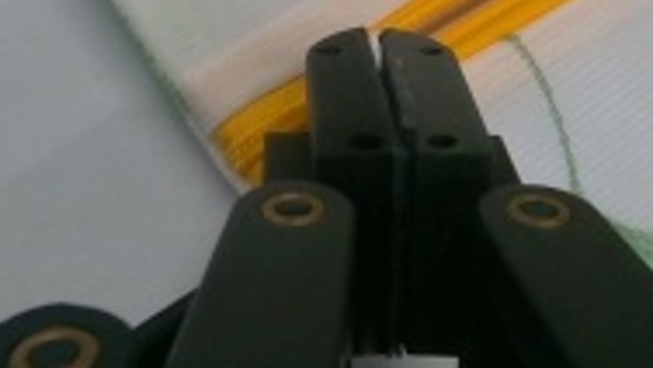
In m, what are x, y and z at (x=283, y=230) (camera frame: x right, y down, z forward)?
(-0.004, 0.004, 0.069)

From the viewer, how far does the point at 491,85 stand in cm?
12.3

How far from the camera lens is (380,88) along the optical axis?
88mm

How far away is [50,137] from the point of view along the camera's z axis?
0.105 meters

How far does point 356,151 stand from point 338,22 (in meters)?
0.048

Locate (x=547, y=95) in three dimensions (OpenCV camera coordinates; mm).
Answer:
(37, -15, 124)

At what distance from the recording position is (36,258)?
10.0 centimetres

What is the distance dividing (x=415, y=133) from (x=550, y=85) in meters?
0.053

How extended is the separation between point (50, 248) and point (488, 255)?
60 mm

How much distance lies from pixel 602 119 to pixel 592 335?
0.075m

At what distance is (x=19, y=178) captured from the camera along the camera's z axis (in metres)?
0.103

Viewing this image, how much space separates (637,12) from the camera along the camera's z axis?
0.134 m

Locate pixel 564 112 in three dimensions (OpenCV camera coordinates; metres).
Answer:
(0.039, -0.012, 0.124)

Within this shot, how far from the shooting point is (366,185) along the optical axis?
79 mm

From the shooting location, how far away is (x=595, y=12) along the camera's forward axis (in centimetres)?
13.2

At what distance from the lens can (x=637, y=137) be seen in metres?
0.125
